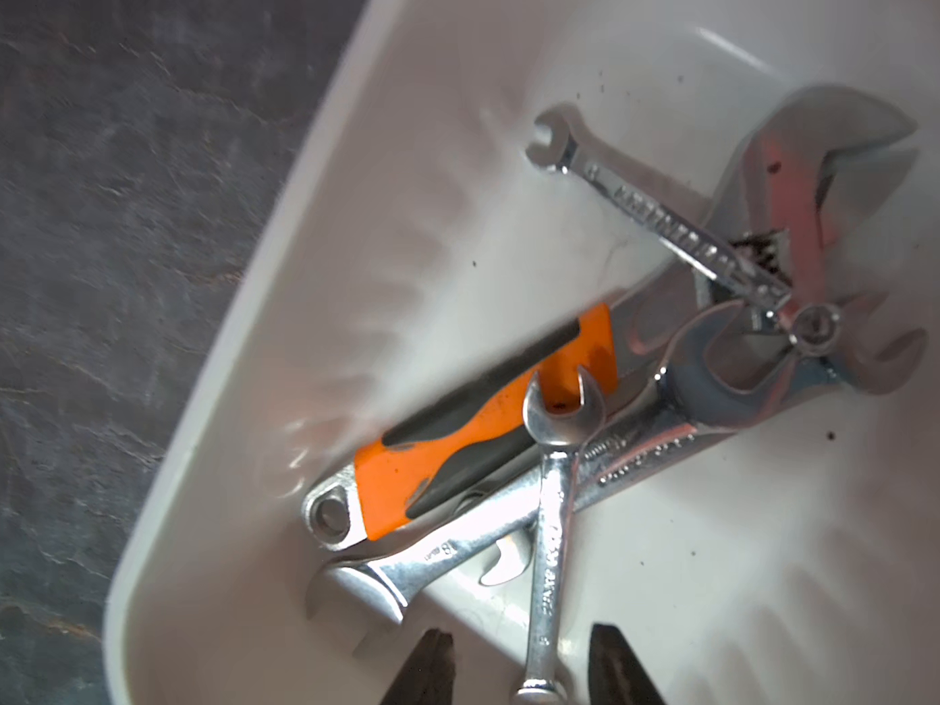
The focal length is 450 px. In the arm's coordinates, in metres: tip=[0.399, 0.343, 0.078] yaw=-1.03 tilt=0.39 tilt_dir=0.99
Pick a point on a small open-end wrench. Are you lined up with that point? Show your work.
Small open-end wrench: pixel (551, 533)
Going straight down, the gripper lands at: (545, 547)
Error right in the image ≈ 0.003 m
Error up in the image ≈ 0.004 m
Image right, in the arm's axes = (cos(yaw), sin(yaw)) = (cos(-1.03), sin(-1.03)) = (0.515, -0.857)
Image up, in the arm's axes = (-sin(yaw), cos(yaw)) = (0.857, 0.515)
Move = error right × image right + error up × image up = 0.003 × (0.515, -0.857) + 0.004 × (0.857, 0.515) = (0.005, -0.001) m
Goal = tip + move = (0.399, 0.343) + (0.005, -0.001) = (0.404, 0.342) m
Length of the move = √(0.005² + (-0.001)²) = 0.005 m
Lined up (within 0.02 m)? 0.005 < 0.02, so yes
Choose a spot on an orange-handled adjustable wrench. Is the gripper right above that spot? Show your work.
Orange-handled adjustable wrench: pixel (457, 449)
Going straight down, the gripper lands at: (545, 547)
Error right in the image ≈ -0.027 m
Error up in the image ≈ 0.030 m
Image right, in the arm's axes = (cos(yaw), sin(yaw)) = (cos(-1.03), sin(-1.03)) = (0.515, -0.857)
Image up, in the arm's axes = (-sin(yaw), cos(yaw)) = (0.857, 0.515)
Move = error right × image right + error up × image up = -0.027 × (0.515, -0.857) + 0.030 × (0.857, 0.515) = (0.012, 0.039) m
Goal = tip + move = (0.399, 0.343) + (0.012, 0.039) = (0.411, 0.382) m
Length of the move = √(0.012² + 0.039²) = 0.041 m
Lined up (within 0.02 m)? 0.041 ≥ 0.02, so no
